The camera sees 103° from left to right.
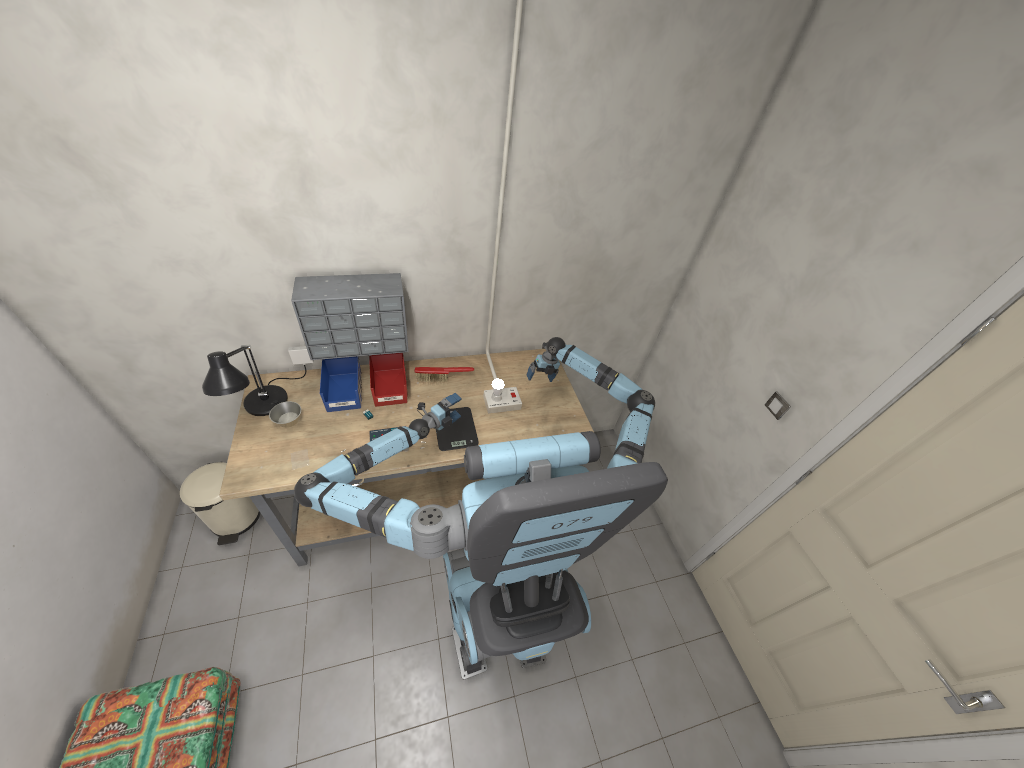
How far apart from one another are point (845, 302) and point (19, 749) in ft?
9.988

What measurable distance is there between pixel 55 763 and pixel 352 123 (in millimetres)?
2383

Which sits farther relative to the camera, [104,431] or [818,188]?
[104,431]

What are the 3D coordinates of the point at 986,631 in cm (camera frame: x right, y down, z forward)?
(132.1, 68.9, 113.9)

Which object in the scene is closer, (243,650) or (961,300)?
(961,300)

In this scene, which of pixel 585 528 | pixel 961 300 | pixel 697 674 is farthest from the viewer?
pixel 697 674

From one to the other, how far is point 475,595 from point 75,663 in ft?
5.128

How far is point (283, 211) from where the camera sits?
1.422 metres

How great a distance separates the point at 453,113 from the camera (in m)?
1.339

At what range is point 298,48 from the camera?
44.67 inches

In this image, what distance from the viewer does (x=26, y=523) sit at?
55.11 inches

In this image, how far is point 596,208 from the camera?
1.715 m

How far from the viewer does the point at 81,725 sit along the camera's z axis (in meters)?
1.453

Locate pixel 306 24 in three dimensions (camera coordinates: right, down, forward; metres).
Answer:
(-0.554, -0.970, 1.105)

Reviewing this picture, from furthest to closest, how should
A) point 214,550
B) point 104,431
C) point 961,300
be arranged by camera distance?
point 214,550 > point 104,431 > point 961,300

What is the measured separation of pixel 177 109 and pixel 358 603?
210.1cm

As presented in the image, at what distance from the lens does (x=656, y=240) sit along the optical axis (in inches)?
75.23

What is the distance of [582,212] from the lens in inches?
67.40

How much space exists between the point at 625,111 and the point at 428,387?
1366 mm

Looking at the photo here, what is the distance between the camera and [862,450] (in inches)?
55.05

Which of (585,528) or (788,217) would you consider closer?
(585,528)

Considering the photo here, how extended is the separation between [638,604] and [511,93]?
7.912 feet

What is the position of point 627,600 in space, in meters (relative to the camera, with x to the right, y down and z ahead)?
(0.627, 1.176, 2.224)
